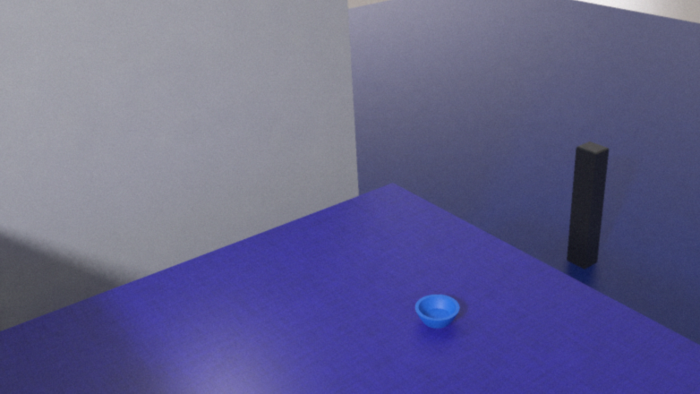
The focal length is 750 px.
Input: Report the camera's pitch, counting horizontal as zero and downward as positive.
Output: About 27 degrees.
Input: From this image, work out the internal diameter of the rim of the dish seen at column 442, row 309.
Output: About 0.051 m.
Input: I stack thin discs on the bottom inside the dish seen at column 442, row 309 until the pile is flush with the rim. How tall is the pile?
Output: About 0.015 m.
